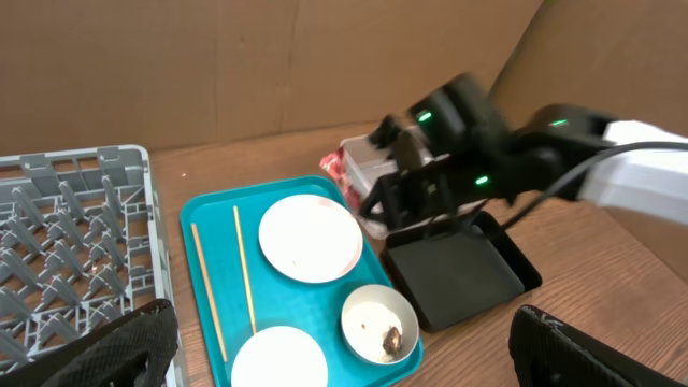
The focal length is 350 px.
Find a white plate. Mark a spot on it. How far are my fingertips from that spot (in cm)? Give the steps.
Where the fingertips would meet: pixel (339, 317), depth ~ 9.5 cm
White plate: pixel (309, 231), depth ~ 64.6 cm
Ahead = object depth - fingertip depth = 64.6 - 9.5 = 55.1 cm
Right of the fingertips ~ -6.3 cm
Down from the fingertips ~ 3.6 cm
Straight-line distance = sqrt(ahead**2 + right**2 + down**2) = sqrt(55.1**2 + (-6.3)**2 + 3.6**2) = 55.6 cm
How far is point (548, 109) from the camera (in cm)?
32.4
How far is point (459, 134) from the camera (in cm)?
33.6
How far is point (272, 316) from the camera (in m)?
0.534
